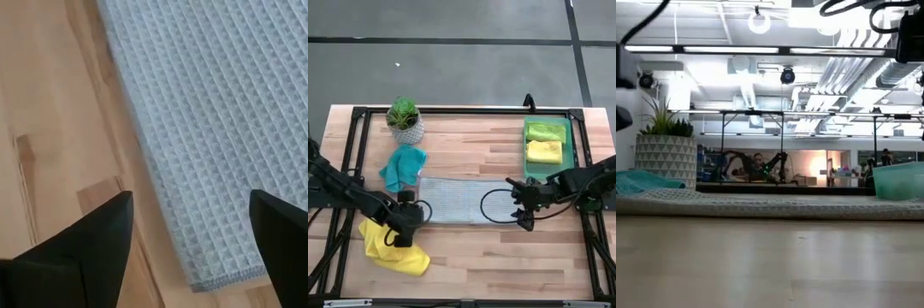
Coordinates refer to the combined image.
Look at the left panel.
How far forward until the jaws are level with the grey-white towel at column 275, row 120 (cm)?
Around 8.8 cm
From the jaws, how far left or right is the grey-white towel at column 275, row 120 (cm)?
Right by 6.3 cm
